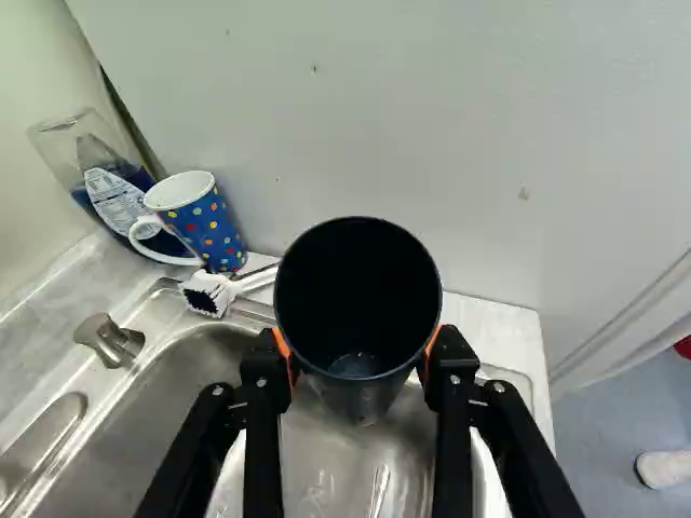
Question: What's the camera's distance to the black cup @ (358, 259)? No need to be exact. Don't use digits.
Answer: One hundred seventy-four millimetres.

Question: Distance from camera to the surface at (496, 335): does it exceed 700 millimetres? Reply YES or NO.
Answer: NO.

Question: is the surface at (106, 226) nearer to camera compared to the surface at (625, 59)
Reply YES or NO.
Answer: NO.

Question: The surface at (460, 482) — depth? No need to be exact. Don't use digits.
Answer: Eighty-five millimetres.

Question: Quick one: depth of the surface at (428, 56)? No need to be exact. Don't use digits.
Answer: One hundred ninety-two millimetres.

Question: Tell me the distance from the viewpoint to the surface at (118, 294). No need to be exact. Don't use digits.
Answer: Three hundred ninety-four millimetres.

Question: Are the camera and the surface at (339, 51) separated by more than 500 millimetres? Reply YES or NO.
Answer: NO.

